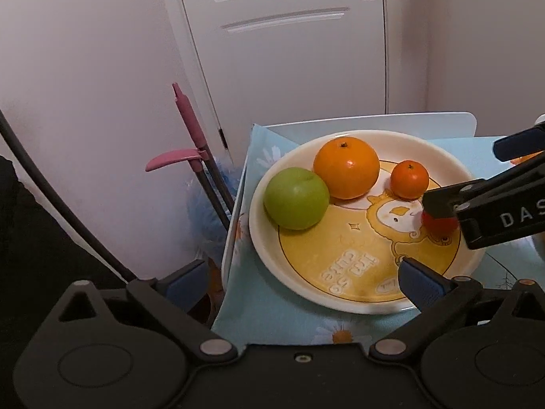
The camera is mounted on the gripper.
(1) If the robot finishes with the small green fruit at pixel [297, 194] and moves on to the red tomato at pixel [442, 227], is its sideways motion in the image to the right or left? Answer in JSON.
Solution: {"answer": "right"}
(2) Which direction, right or left as seen in the image, should the red tomato at pixel [442, 227] be nudged to get it closer to the small green fruit at pixel [297, 194]? Answer in JSON.
Solution: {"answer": "left"}
